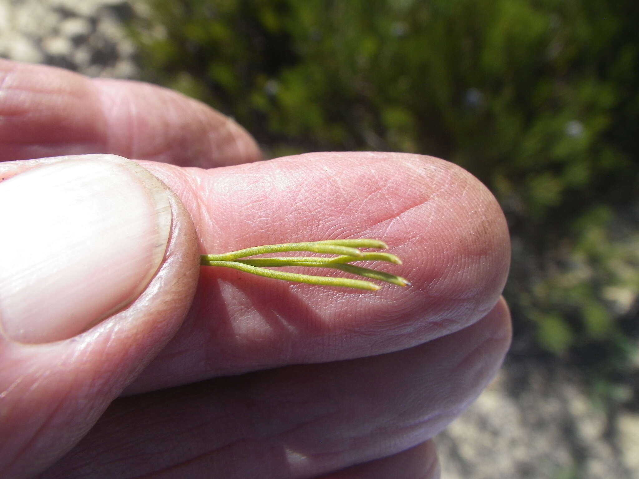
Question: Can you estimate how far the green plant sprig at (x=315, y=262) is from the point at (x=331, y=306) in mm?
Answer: around 6 mm

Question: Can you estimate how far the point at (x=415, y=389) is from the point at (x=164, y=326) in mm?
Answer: around 31 mm

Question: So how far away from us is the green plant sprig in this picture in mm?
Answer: around 52 mm

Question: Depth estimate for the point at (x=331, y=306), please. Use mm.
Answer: around 56 mm

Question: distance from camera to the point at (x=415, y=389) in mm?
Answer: around 67 mm

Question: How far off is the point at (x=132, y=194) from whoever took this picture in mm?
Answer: around 50 mm

